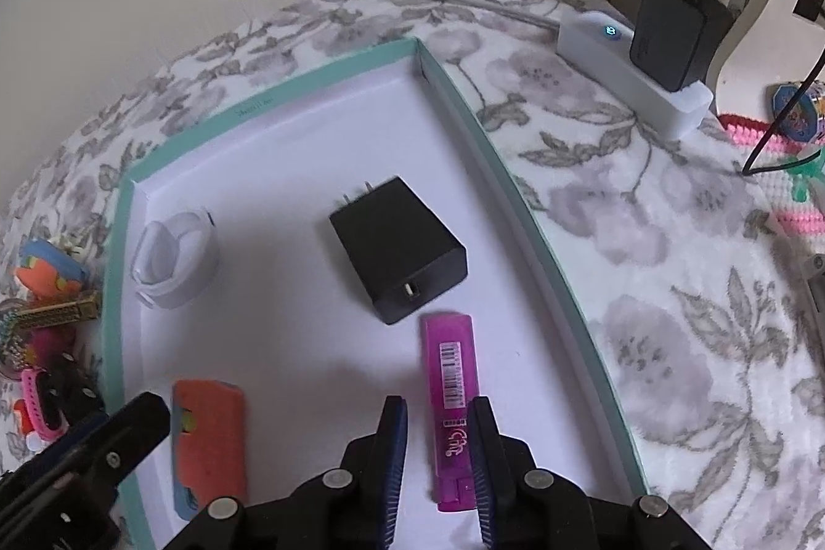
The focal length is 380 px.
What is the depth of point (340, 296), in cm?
17.8
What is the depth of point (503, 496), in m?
0.076
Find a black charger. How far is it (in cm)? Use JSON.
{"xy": [679, 31], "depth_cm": 13.1}
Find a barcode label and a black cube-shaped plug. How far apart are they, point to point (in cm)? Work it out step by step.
Barcode label: at (450, 358), depth ≈ 15.1 cm
Black cube-shaped plug: at (406, 258), depth ≈ 14.7 cm
Gap in the image plane ≈ 4.3 cm
Depth gap = 15.1 - 14.7 = 0.4 cm
Straight-line distance = √(gap in the image plane² + depth gap²) = √(4.3² + 0.4²) = 4.3 cm
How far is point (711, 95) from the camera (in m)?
0.172
